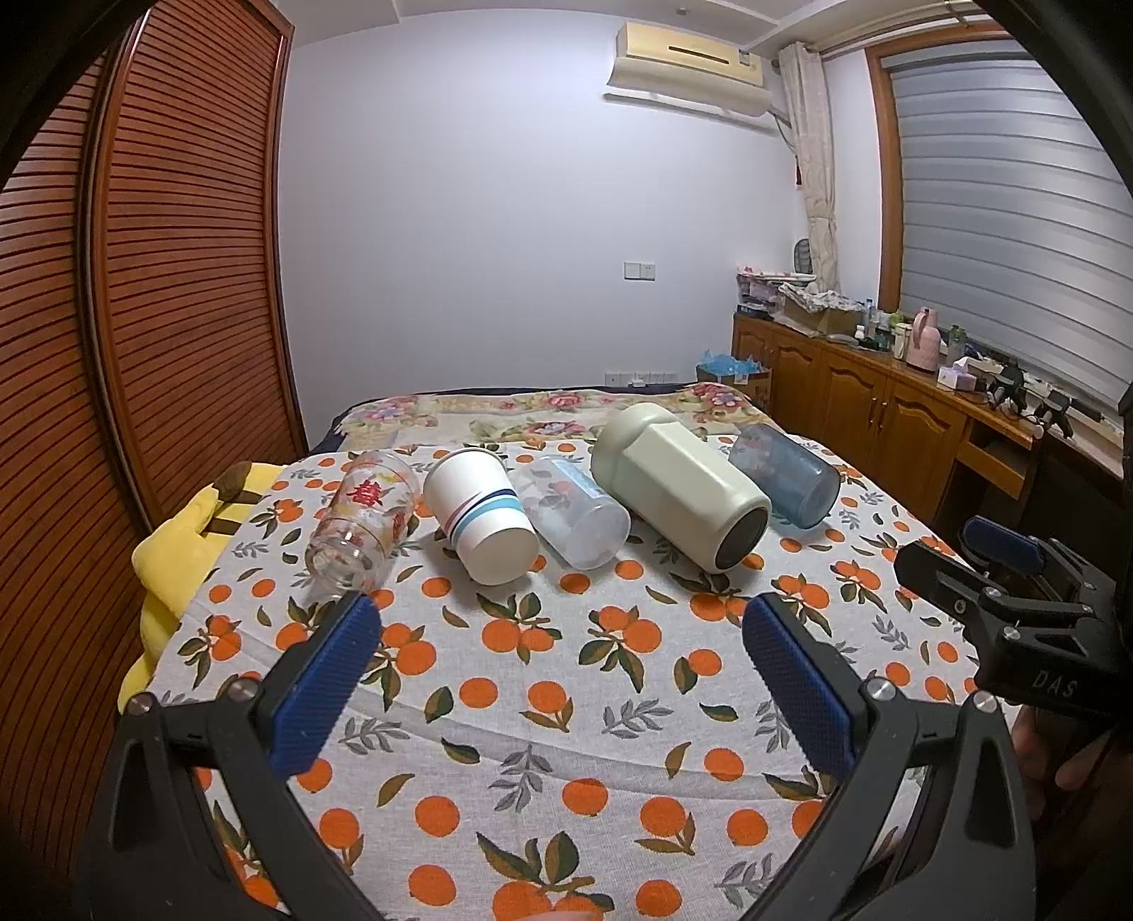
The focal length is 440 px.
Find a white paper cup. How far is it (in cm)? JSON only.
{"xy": [469, 494], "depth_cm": 29.1}
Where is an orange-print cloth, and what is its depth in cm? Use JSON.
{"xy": [560, 737], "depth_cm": 18.9}
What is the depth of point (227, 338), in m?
0.78
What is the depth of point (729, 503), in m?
0.27
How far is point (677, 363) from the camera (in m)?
2.40
